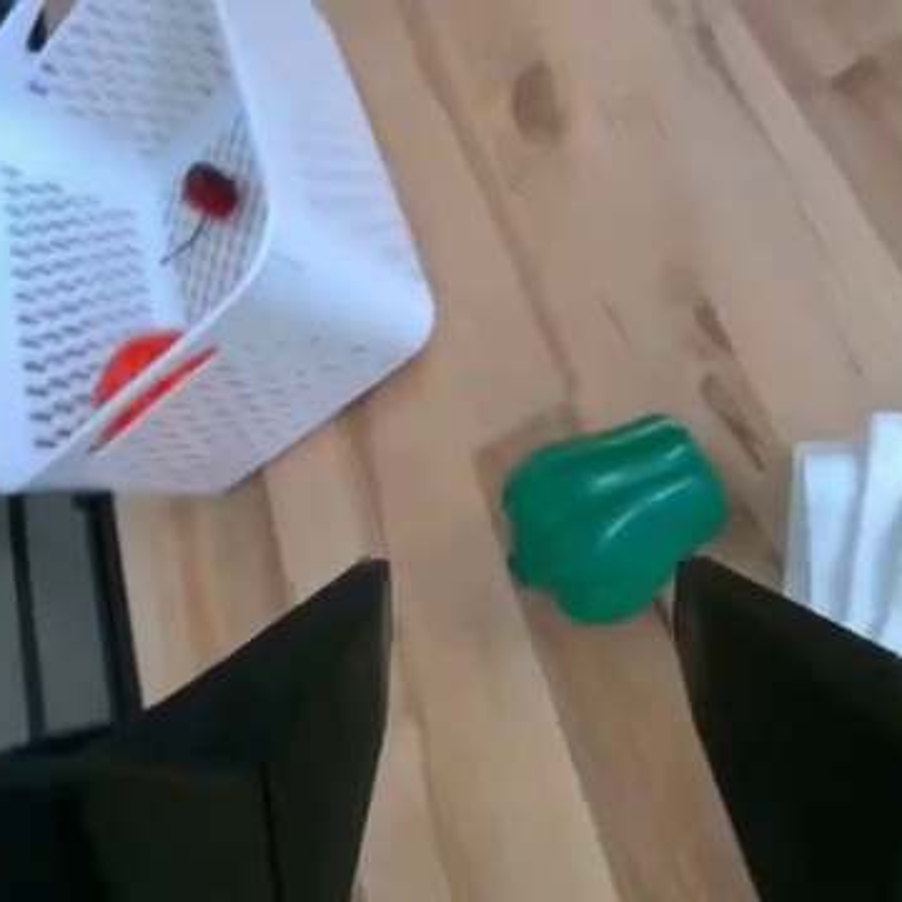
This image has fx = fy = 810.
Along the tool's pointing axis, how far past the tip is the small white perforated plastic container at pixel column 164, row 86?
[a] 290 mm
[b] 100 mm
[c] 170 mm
a
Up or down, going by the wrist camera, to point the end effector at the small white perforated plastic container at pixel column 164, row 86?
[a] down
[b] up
b
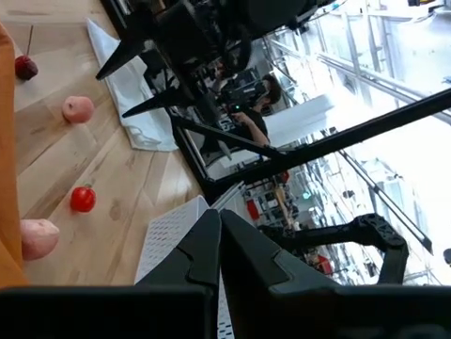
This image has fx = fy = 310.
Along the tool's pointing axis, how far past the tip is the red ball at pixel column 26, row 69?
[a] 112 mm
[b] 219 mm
b
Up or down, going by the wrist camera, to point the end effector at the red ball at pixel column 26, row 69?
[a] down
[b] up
b
